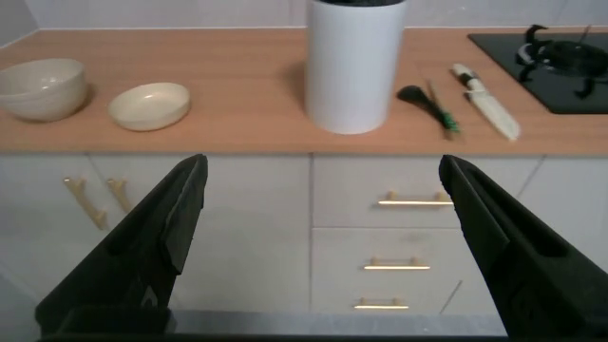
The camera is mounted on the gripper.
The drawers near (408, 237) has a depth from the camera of 0.654 m.
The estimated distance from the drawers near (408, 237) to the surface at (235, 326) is 0.672 m.
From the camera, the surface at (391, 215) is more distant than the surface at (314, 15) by 0.205 m.
